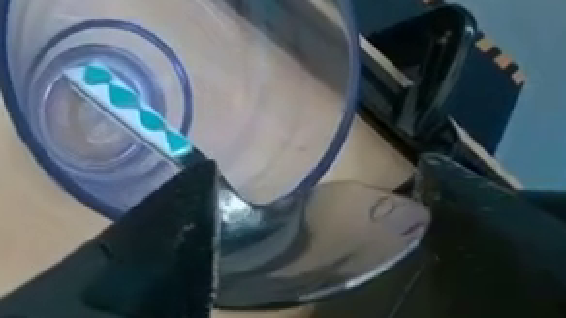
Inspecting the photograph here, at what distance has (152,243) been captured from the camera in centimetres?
7.3

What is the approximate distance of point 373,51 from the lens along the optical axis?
0.321 metres

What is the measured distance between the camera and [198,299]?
8.4cm

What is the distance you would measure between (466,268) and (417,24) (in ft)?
0.841

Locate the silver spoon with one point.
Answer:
[299, 233]

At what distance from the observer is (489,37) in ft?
5.224

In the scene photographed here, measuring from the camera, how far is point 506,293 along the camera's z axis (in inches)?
3.14

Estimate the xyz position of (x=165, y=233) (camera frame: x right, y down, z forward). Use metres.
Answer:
(-0.014, 0.009, 0.075)

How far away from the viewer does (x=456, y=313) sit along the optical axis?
0.314 feet

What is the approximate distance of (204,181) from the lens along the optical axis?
3.69 inches

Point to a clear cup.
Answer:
[185, 31]

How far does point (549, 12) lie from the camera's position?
1.684 metres

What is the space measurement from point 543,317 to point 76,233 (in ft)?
0.742

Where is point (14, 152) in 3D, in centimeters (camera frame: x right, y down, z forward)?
(-11.2, -0.3, 25.6)
